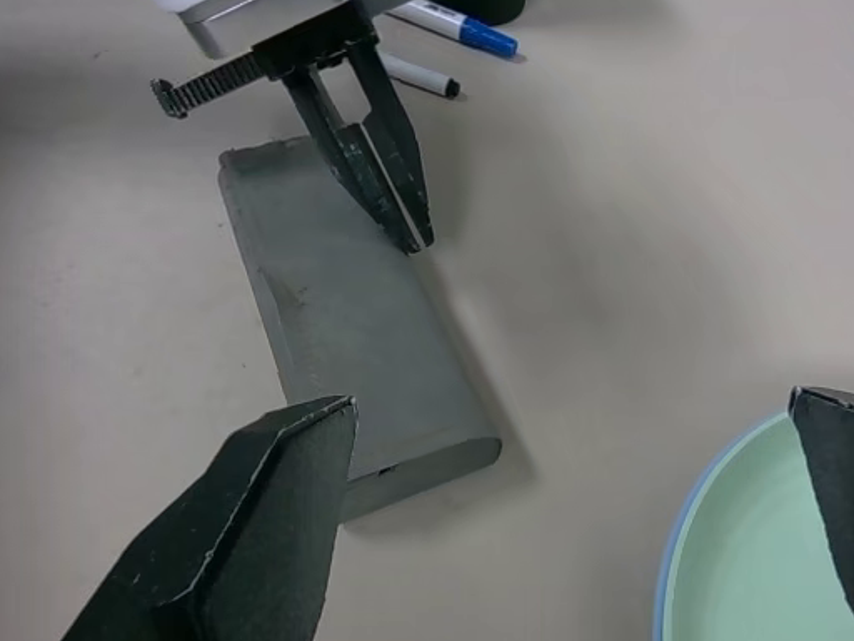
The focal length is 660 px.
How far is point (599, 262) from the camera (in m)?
0.272
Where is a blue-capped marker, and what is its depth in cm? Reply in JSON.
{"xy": [427, 15], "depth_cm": 34.4}
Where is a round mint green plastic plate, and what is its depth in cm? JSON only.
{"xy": [758, 628], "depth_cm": 20.2}
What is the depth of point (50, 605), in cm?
18.3
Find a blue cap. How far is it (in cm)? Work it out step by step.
Position in the image: (476, 35)
Opposite edges: (461, 29), (516, 48)
Size in the image = √((516 - 461)² + (48 - 29)²) = 58 px
Real size ≈ 3.1 cm
Depth = focal length · real size / size in the image = 660 · 3.1 / 58 = 35.3 cm
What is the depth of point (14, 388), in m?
0.218
